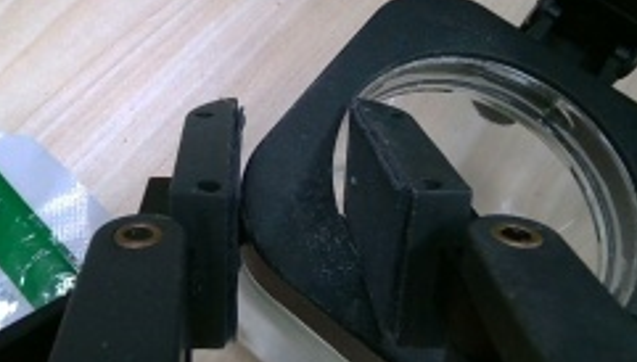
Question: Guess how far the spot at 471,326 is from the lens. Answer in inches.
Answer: I'd say 3.0 in.

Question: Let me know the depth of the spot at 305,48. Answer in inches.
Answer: Close to 8.3 in.

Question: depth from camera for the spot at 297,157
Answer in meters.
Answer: 0.100 m from the camera.

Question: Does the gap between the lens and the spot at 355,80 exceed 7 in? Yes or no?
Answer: No

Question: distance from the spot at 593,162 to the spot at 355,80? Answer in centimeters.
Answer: About 6.2 cm.

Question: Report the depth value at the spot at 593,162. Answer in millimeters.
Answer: That's 134 mm.

